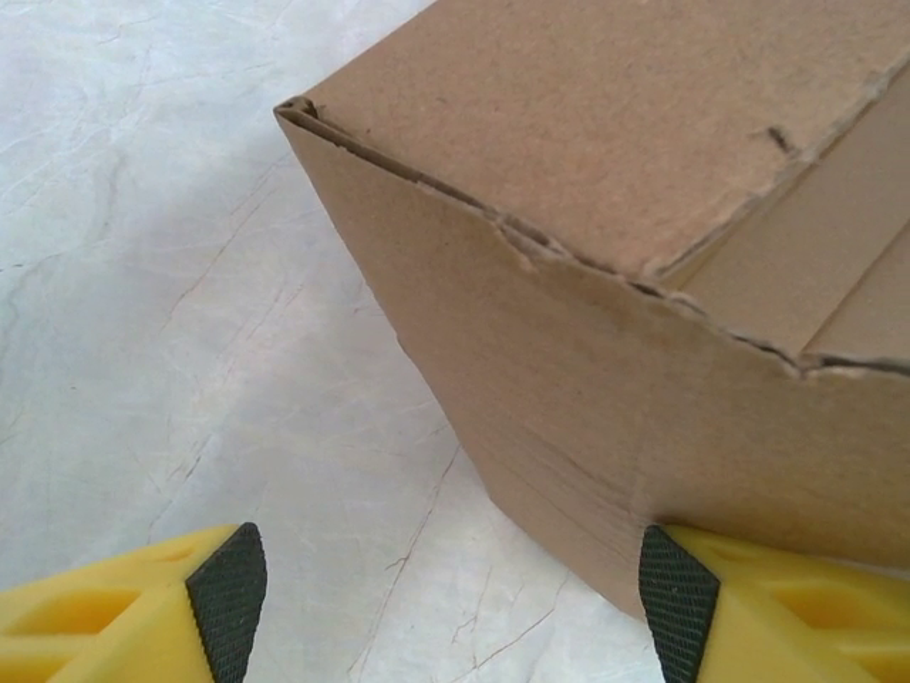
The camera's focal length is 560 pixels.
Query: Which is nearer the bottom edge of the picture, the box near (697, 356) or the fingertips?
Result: the fingertips
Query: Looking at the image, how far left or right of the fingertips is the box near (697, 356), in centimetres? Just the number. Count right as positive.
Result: +2.5
